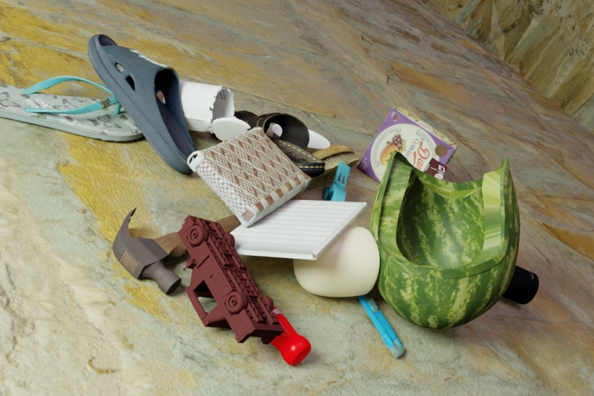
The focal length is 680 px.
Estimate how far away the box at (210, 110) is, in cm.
109.4
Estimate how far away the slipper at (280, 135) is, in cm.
114.6
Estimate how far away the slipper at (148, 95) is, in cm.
102.5
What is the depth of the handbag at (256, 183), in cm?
98.2
